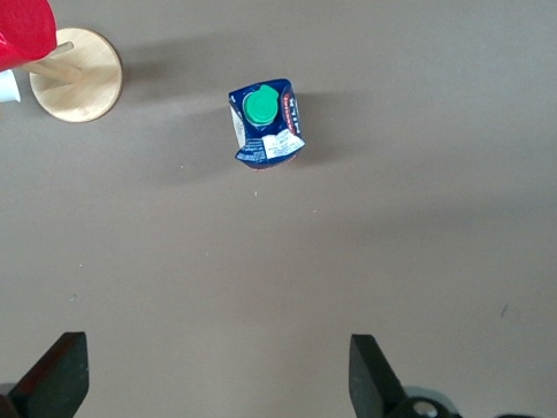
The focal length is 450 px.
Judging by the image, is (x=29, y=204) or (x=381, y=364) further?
(x=29, y=204)

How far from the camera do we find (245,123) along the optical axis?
411mm

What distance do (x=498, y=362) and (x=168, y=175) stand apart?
1.817ft

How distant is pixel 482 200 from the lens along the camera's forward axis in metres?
0.64

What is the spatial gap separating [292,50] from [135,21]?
0.702 ft

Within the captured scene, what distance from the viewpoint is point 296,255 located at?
64.2 cm

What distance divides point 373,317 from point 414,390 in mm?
135

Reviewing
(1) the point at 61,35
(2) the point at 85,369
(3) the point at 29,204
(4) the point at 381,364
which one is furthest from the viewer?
(3) the point at 29,204

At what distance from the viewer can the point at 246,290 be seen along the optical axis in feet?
2.13

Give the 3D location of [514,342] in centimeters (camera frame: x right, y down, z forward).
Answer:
(34.4, 19.4, 68.1)

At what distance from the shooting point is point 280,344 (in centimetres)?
66.8

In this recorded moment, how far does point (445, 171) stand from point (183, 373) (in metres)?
0.48

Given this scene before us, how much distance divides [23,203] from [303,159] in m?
0.40

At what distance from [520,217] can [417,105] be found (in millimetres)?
216

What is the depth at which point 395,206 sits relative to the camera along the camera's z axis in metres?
0.64

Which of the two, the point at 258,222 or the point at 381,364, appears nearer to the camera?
the point at 381,364

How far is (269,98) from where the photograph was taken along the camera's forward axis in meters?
0.41

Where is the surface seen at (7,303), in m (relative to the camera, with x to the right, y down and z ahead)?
(-0.404, 0.141, 0.639)

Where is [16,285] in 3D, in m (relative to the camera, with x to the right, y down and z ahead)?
(-0.387, 0.113, 0.634)

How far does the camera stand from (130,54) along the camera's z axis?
0.58 m

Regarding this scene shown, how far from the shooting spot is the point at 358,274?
652 mm

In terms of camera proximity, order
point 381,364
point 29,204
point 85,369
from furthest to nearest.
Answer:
point 29,204 > point 85,369 > point 381,364

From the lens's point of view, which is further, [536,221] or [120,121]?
[536,221]
